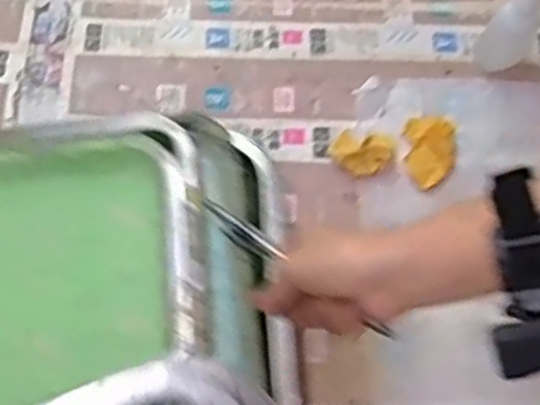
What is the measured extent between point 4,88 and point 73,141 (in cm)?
14.2

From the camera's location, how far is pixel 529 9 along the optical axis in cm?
61.4

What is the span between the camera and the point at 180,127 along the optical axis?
1.804 feet

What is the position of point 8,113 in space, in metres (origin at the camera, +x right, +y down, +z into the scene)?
(-0.214, -0.072, 0.630)

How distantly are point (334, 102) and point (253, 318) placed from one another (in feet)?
0.714

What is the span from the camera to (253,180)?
0.547 metres

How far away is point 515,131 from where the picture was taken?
0.638 m

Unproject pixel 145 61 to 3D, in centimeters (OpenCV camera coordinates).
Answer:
(-10.5, -12.0, 65.7)

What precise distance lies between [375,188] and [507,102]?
5.32 inches

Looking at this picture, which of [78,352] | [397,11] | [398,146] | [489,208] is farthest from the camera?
[397,11]

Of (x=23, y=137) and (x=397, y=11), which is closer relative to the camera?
(x=23, y=137)

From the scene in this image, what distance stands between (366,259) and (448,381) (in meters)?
0.162

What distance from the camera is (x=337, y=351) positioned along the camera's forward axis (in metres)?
0.561

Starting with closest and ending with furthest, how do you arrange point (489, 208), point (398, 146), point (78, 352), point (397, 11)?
point (489, 208) → point (78, 352) → point (398, 146) → point (397, 11)

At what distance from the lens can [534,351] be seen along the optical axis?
16.94 inches

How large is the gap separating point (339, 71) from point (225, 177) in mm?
176

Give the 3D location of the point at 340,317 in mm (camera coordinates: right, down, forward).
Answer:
(42, 69, 487)

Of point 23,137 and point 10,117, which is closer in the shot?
point 23,137

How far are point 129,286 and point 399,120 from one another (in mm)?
268

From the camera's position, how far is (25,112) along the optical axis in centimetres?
63.2

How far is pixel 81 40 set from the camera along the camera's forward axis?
0.663 meters

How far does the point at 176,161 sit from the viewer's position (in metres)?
0.533
